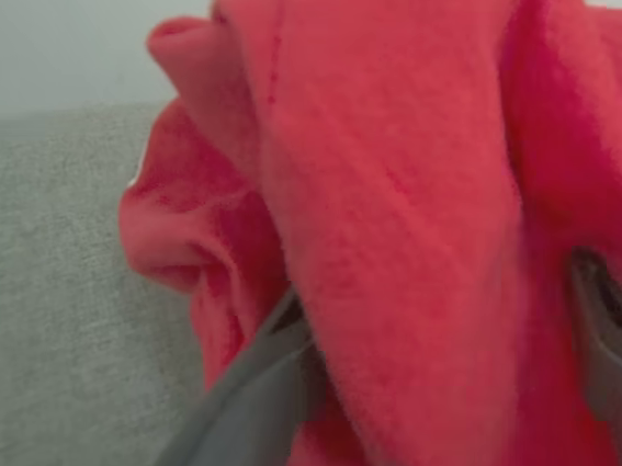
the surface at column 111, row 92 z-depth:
15.0 inches
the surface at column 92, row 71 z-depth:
14.4 inches
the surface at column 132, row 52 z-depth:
14.4 inches
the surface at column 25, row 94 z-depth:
14.4 inches
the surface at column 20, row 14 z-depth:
13.1 inches
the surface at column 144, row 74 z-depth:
14.9 inches
